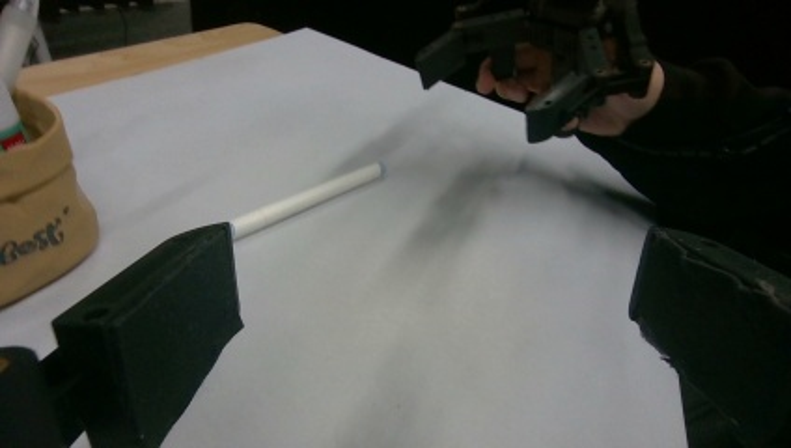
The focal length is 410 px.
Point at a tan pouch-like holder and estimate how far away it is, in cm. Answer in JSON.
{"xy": [47, 213], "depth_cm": 18.3}
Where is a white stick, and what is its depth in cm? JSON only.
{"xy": [273, 213], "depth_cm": 26.7}
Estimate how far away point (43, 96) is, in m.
0.355
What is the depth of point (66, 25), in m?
1.777
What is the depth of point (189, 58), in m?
0.472
